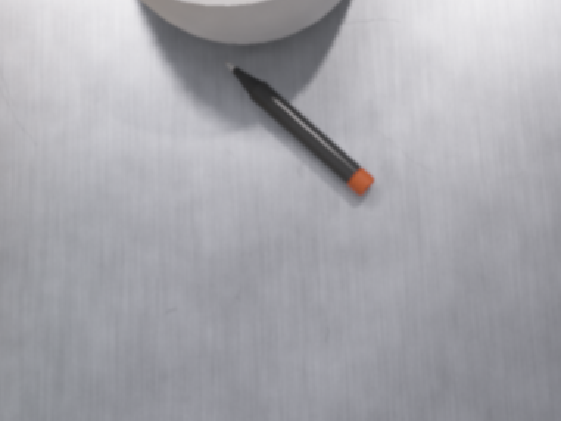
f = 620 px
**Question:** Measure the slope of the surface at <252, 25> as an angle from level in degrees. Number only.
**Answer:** 85

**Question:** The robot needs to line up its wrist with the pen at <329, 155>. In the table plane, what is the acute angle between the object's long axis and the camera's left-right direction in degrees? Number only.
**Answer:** 42

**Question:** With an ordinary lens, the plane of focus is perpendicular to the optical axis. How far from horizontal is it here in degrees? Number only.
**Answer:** 5

